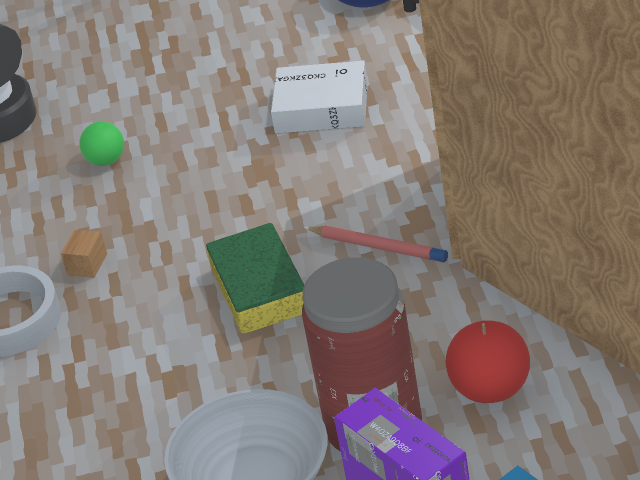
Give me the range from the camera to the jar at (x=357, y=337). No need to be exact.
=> around 1.5 m
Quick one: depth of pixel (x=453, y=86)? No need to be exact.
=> around 1.6 m
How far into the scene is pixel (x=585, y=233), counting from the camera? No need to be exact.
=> around 1.5 m
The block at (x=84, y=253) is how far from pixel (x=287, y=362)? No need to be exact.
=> around 0.2 m
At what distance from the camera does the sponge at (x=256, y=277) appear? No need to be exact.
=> around 1.7 m
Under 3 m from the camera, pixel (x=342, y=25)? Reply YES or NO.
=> YES
